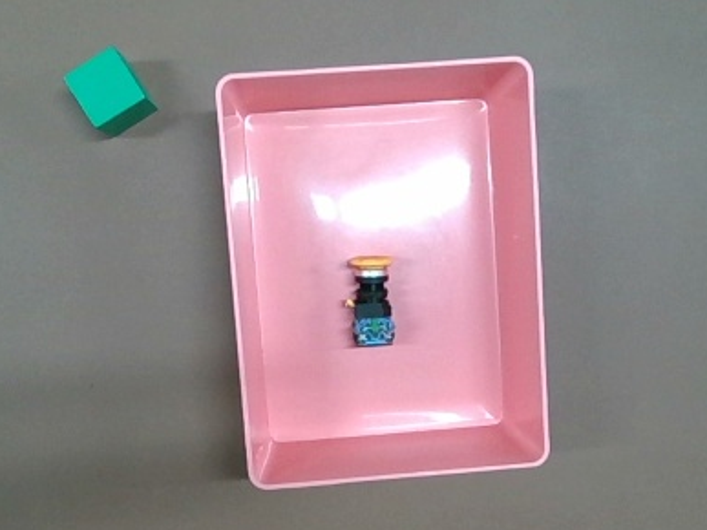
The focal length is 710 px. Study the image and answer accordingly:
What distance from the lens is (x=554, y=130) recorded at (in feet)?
2.132

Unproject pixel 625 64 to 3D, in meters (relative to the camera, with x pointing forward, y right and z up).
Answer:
(0.651, 0.244, 0.179)

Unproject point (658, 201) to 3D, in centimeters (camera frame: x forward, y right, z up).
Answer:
(65.6, 27.9, 5.7)

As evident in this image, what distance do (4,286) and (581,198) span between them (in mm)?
528

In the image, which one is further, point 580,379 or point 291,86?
point 580,379

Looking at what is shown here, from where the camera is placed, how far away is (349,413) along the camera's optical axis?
64.6cm

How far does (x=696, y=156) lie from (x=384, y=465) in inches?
15.71

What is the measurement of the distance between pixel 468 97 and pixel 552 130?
0.276ft

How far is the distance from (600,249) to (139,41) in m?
0.452

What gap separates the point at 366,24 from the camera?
639 millimetres

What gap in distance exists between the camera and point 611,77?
2.135 feet

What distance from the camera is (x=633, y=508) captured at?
66.2 cm

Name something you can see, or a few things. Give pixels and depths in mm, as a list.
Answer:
- tray (523, 247): 578 mm

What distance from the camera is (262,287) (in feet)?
2.099

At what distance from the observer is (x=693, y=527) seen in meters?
0.666

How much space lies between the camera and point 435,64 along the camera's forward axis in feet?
1.788

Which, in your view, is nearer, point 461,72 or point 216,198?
point 461,72
